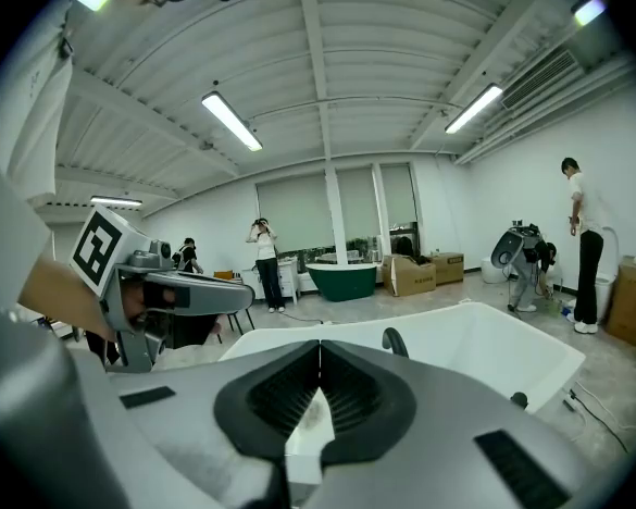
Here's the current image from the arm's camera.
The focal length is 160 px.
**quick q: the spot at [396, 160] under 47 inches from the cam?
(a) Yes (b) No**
b

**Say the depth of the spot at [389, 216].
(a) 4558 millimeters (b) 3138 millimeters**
b

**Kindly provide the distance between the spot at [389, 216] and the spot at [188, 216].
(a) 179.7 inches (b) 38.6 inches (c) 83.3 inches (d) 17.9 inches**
a

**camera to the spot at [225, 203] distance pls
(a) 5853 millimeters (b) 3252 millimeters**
b

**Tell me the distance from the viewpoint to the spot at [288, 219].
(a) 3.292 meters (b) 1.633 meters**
a

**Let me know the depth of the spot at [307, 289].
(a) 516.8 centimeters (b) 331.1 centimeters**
b

